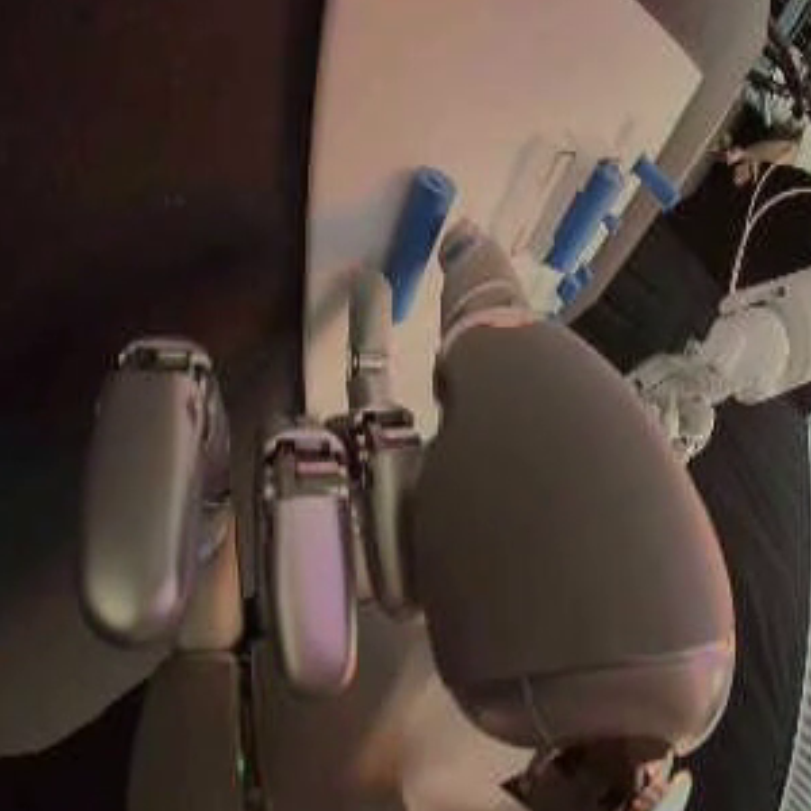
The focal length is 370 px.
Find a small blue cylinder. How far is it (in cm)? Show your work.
Pixel: (593, 204)
Endpoints: (553, 265), (615, 163)
Apparent size = √((615 − 553)² + (265 − 163)²) = 119 px
True size ≈ 6.1 cm
Depth = focal length × true size / apparent size = 370 × 6.1 / 119 = 19.0 cm
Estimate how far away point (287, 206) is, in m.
0.096
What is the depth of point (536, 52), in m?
0.114
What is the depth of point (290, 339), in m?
0.134
